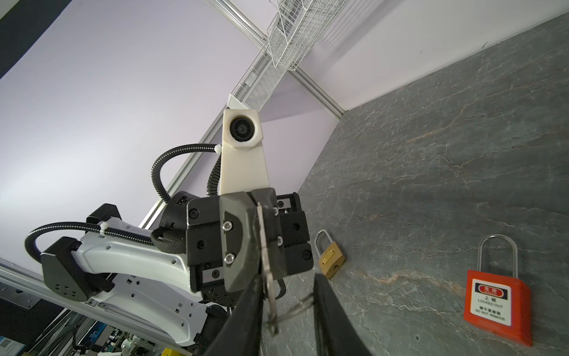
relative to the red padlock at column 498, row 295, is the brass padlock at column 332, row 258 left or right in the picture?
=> left
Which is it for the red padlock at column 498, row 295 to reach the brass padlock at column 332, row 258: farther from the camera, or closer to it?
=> farther
